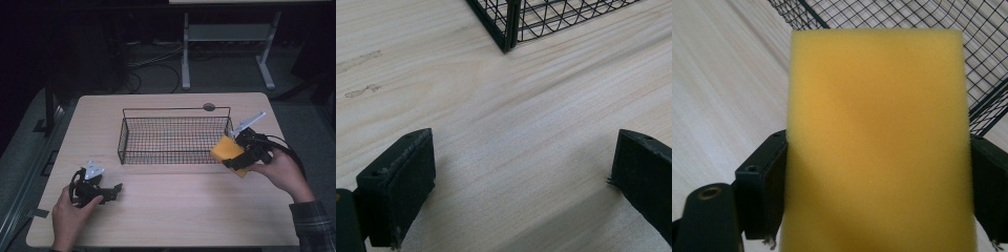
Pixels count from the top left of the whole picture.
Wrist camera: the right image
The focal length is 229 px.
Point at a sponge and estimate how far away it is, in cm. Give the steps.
Pixel: (876, 136)
Endpoints: (788, 140), (968, 140)
Apparent span = 968 - 788 = 180 px
Actual span ~ 6.4 cm
Distance from the camera = focal length * actual span / apparent span = 229 * 6.4 / 180 = 8.1 cm
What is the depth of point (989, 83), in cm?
23.6
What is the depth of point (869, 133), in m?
0.078
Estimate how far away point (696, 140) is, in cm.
21.7
